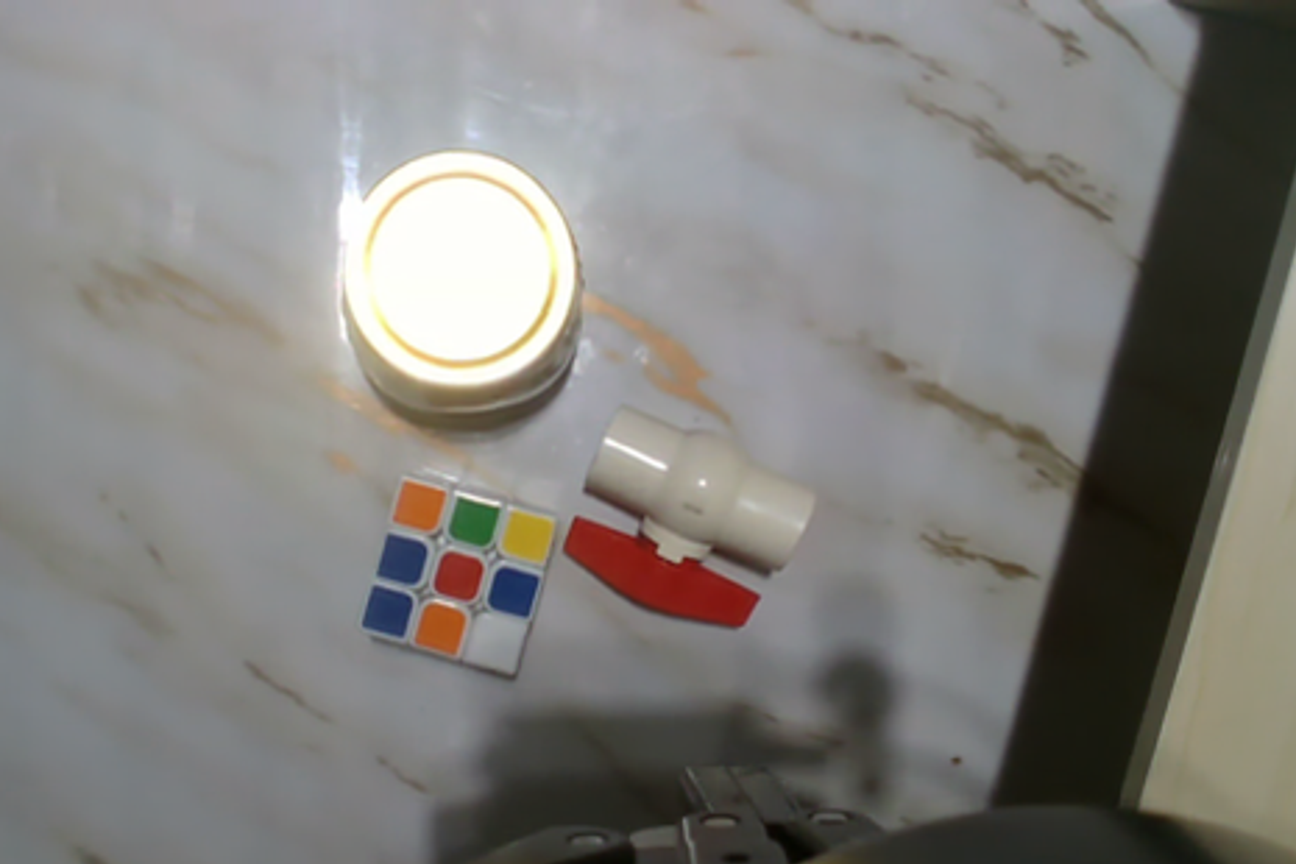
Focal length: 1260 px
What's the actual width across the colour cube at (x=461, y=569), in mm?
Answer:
54 mm
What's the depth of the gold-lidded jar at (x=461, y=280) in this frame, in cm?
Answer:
Looks like 37.9 cm.
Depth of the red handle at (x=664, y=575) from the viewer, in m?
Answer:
I'd estimate 0.457 m.
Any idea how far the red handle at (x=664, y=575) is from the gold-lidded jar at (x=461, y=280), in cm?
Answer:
They're about 14.1 cm apart.
